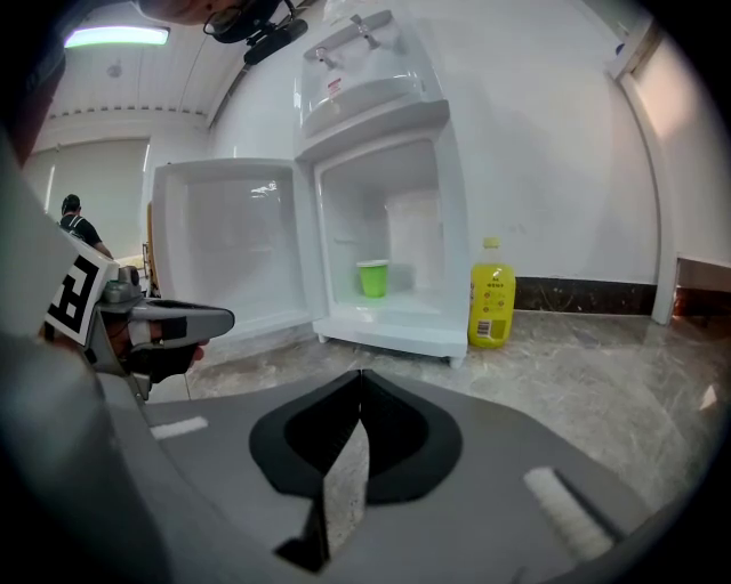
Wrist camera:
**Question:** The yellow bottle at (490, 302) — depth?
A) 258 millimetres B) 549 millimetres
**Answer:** A) 258 millimetres

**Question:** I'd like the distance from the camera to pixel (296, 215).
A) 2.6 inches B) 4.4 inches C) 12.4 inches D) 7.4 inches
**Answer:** C) 12.4 inches

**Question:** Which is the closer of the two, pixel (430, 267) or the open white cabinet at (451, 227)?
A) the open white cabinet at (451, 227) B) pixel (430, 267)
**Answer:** A) the open white cabinet at (451, 227)

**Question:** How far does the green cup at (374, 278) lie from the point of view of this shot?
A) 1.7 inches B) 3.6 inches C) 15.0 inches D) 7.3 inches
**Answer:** C) 15.0 inches

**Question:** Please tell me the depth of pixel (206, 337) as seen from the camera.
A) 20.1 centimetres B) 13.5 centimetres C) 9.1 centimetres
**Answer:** B) 13.5 centimetres

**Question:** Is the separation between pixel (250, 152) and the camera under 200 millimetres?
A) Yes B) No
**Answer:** B) No

